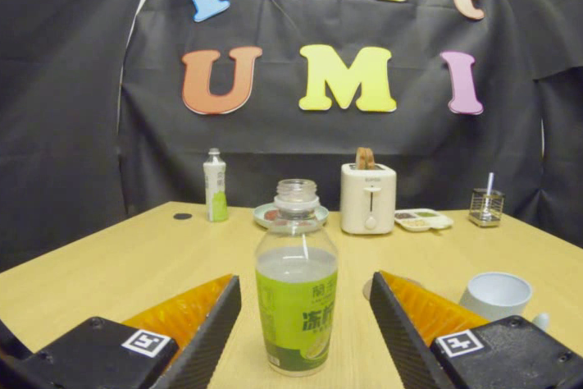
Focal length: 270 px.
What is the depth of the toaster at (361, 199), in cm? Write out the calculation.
Physical size ≈ 12.3 cm
Endpoints: (340, 199), (395, 199)
Size in the image = 395 − 340 = 55 px
Depth = focal length × physical size / size in the image = 270 × 12.3 / 55 = 60.4 cm
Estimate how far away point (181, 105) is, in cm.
83.9
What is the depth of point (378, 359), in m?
0.19
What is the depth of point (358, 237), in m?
0.57
